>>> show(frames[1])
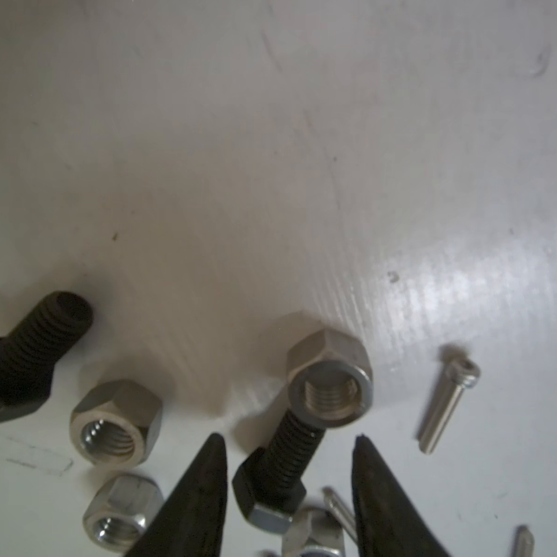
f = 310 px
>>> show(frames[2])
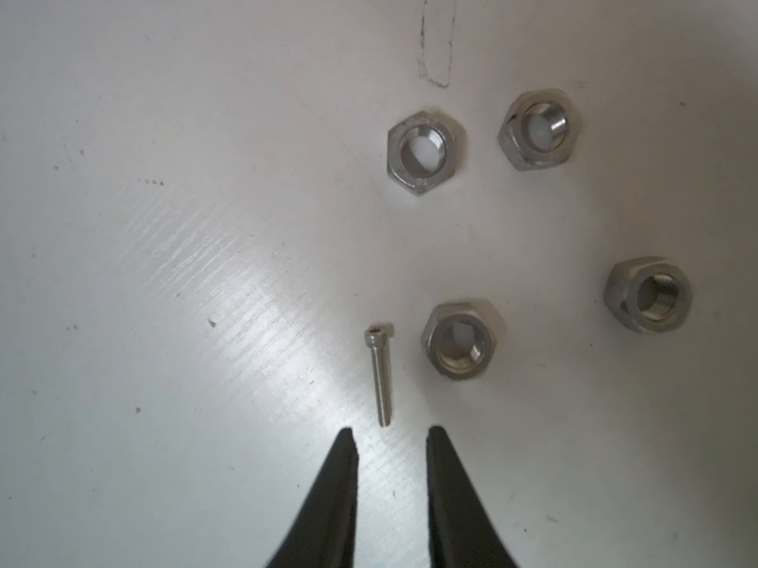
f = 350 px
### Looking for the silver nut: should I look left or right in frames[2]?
right

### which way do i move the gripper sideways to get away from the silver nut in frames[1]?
right

